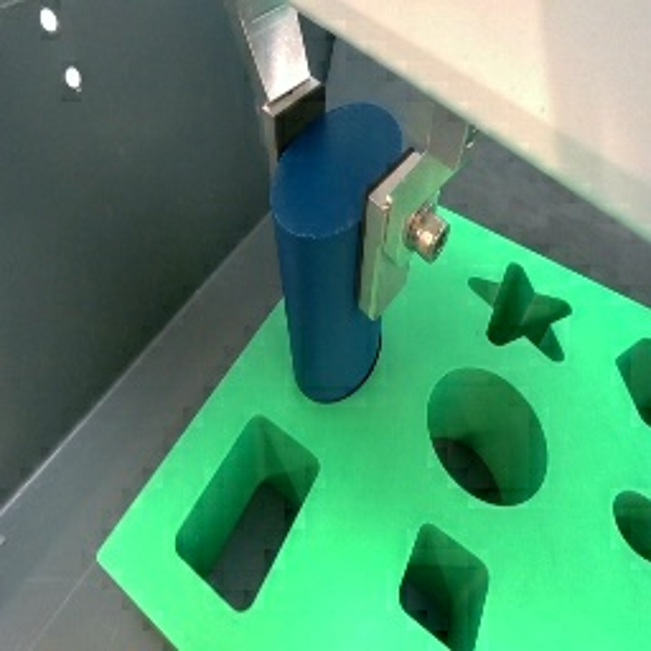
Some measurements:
Operator: Between pixel column 575, row 593 and pixel column 601, row 184, which is nearer the lens?
Robot: pixel column 601, row 184
Operator: Based on this photo, what's the distance between pixel column 575, row 593 and pixel column 542, row 204 in cm?
Robot: 22.1cm
Operator: Is pixel column 158, row 560 or pixel column 456, row 21 the nearer one?
Robot: pixel column 456, row 21
Operator: Which is the more distant of pixel column 44, row 301 and pixel column 197, row 481?
Robot: pixel column 44, row 301
Operator: Please report the distance between the lens and pixel column 542, row 204. Answer in cm.
Robot: 29.5cm
